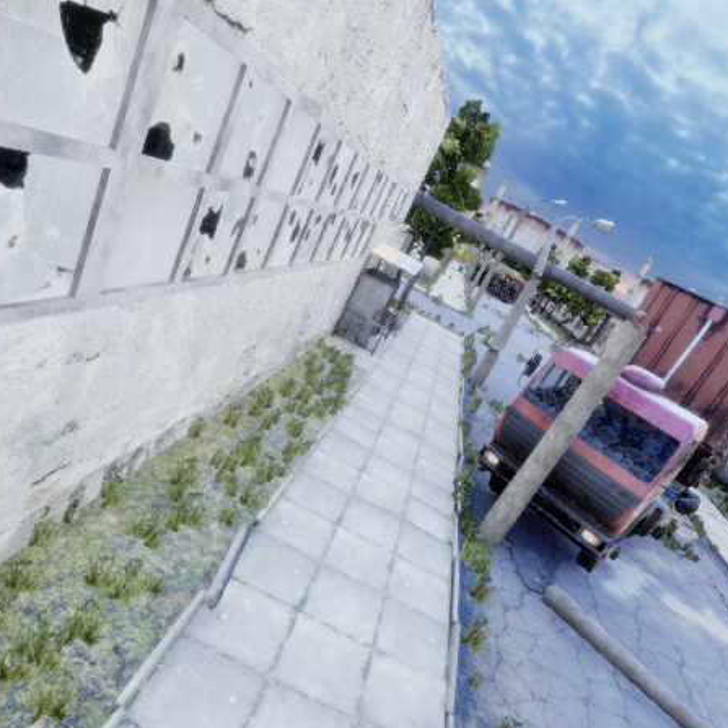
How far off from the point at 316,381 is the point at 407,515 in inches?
176

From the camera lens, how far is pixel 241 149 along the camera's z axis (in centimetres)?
4374

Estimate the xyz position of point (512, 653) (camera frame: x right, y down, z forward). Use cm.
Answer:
(211, 413, 696)

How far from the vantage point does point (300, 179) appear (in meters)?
7.94

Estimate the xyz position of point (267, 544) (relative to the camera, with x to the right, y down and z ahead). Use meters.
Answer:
(-1.27, 2.45, 6.94)

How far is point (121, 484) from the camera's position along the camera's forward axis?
21.8 feet

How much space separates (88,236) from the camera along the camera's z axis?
4260 mm

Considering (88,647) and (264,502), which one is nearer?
(88,647)

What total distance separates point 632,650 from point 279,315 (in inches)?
345

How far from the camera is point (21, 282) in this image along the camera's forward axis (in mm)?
10654

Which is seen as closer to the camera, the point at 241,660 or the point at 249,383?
the point at 241,660

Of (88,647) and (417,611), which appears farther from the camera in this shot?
(417,611)

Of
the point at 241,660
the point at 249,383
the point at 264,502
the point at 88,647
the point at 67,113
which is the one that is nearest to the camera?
the point at 88,647

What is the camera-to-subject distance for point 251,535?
6977mm

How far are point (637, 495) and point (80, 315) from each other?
834cm

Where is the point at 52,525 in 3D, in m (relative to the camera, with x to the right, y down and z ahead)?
(-3.17, 1.68, 5.47)

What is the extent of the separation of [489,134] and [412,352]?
11.5 m

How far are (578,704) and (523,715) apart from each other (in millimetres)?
1154

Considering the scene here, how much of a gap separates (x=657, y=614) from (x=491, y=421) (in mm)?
7623

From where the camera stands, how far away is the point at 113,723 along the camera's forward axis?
4.07 metres

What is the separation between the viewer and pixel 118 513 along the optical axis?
635 cm

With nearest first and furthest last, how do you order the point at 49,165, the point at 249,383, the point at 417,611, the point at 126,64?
the point at 126,64 → the point at 417,611 → the point at 249,383 → the point at 49,165

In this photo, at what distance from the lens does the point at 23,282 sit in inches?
421
